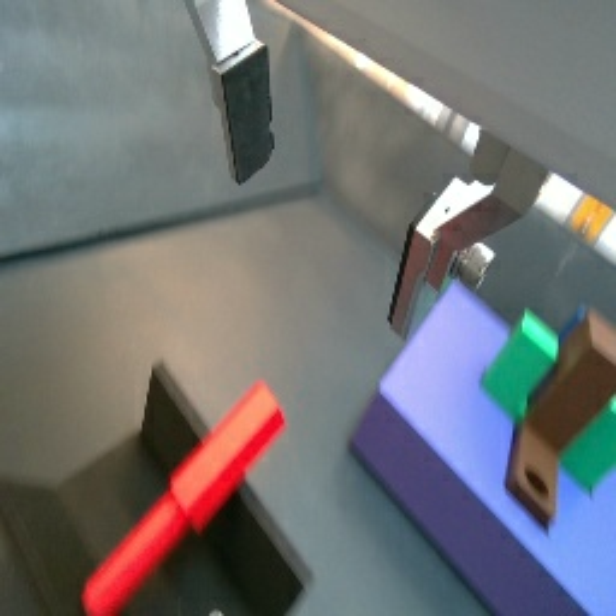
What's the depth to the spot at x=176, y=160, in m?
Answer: approx. 0.388m
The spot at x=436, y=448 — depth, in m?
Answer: approx. 0.257m
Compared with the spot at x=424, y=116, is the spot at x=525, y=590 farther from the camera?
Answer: no
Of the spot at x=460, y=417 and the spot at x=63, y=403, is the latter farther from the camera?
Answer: no
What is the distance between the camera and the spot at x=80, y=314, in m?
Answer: approx. 0.272m
